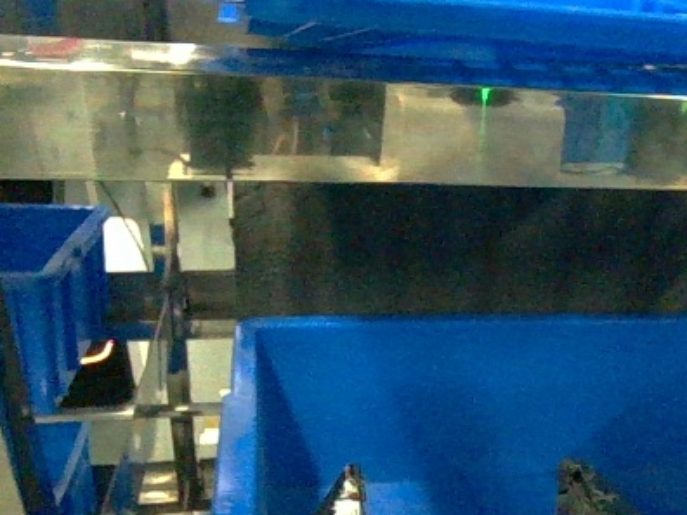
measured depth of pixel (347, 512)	8.2 centimetres.
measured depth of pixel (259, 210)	55.0 centimetres.
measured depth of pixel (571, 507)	9.1 centimetres.
